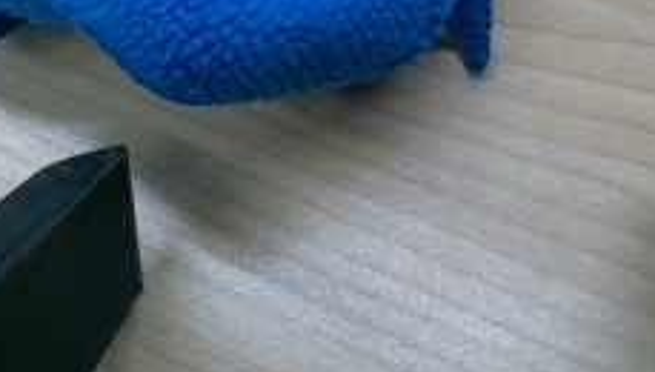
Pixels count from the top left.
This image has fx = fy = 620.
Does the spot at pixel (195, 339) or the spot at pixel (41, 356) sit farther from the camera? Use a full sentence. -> Between the spot at pixel (41, 356) and the spot at pixel (195, 339), the one that lies farther from the camera is the spot at pixel (195, 339).
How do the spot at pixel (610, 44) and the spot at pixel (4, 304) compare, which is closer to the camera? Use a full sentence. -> When the spot at pixel (610, 44) and the spot at pixel (4, 304) are compared by distance to the camera, the closer is the spot at pixel (4, 304).
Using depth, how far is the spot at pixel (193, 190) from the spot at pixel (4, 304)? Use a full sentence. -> Measured in 3D, the distance from the spot at pixel (193, 190) to the spot at pixel (4, 304) is 1.9 inches.
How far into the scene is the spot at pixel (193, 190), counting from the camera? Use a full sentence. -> The z-distance from the camera to the spot at pixel (193, 190) is 4.3 inches.
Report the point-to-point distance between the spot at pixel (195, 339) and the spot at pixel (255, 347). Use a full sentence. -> The distance separating the spot at pixel (195, 339) and the spot at pixel (255, 347) is roughly 0.4 inches.
